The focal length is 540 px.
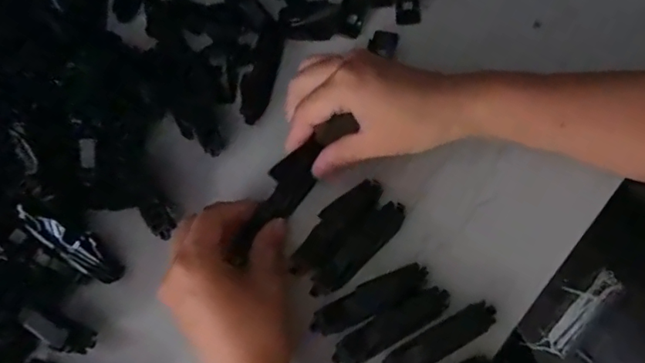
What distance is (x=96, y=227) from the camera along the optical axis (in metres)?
0.396

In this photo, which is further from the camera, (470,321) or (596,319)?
(596,319)

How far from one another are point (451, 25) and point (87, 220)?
0.977ft

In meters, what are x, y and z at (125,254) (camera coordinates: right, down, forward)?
(-0.133, 0.051, 0.396)

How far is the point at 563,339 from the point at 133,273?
343mm

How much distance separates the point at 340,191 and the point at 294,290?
0.073m

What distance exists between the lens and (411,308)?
34.9 cm

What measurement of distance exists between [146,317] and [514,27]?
0.340m

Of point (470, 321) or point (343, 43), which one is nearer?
point (470, 321)

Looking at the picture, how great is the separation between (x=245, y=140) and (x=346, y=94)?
101mm

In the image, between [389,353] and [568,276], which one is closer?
[389,353]

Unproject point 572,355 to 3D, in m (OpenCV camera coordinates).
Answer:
(0.210, 0.147, 0.434)

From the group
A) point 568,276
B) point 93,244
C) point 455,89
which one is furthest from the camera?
point 568,276

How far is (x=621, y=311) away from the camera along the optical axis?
41.3cm

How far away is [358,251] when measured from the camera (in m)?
0.368

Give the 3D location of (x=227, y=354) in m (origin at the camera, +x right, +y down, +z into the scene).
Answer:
(-0.051, 0.095, 0.307)

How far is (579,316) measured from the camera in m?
0.428

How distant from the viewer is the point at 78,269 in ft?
1.286

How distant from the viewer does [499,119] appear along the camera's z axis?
337 mm

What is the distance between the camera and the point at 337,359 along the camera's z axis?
13.66 inches

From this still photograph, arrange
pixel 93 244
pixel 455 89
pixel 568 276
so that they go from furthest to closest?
pixel 568 276 → pixel 93 244 → pixel 455 89

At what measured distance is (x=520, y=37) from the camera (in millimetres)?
399

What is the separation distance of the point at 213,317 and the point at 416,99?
175 millimetres
